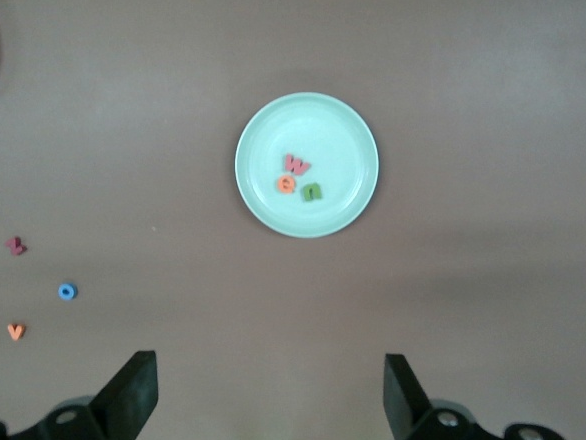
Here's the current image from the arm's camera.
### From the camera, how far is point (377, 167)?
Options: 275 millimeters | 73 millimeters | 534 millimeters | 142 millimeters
534 millimeters

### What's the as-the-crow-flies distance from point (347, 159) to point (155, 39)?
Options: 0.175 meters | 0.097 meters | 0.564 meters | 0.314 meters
0.314 meters

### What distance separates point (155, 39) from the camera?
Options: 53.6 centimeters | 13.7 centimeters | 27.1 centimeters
53.6 centimeters

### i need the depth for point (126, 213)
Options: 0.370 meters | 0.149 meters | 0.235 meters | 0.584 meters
0.584 meters

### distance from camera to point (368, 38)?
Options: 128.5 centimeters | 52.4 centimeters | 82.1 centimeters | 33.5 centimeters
52.4 centimeters

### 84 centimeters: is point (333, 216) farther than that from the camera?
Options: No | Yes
No

